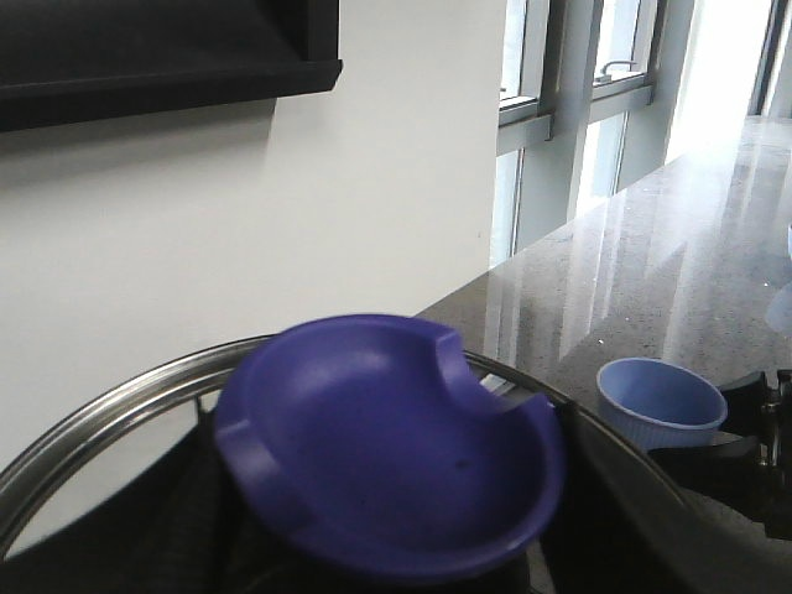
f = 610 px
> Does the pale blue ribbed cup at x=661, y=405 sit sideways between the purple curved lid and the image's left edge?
no
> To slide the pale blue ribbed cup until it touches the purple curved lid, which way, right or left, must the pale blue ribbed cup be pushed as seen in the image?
left
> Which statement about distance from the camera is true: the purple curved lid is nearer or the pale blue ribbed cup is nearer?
the purple curved lid is nearer
